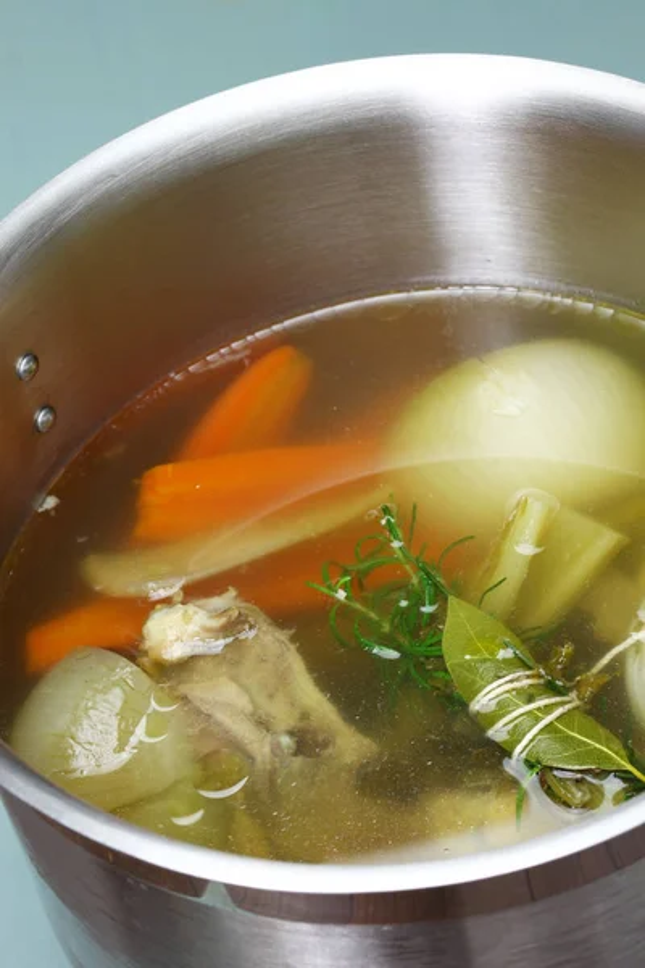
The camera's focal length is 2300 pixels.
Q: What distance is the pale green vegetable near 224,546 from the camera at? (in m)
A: 0.793 meters.
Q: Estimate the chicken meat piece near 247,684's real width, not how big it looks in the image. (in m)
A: 0.046 meters.
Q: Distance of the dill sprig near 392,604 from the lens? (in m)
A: 0.747 meters.
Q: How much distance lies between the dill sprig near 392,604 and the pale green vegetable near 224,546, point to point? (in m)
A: 0.075 meters.
